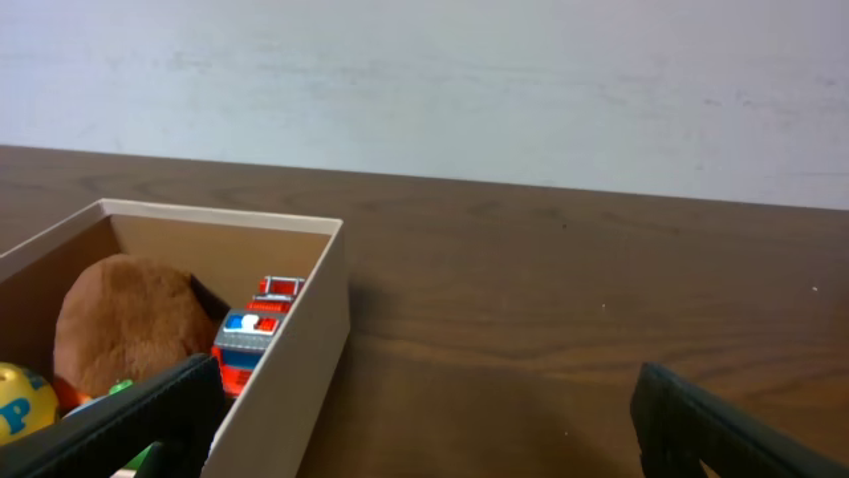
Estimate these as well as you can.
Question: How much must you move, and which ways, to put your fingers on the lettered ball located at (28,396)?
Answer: left by 19.1 centimetres / down by 8.5 centimetres / forward by 8.3 centimetres

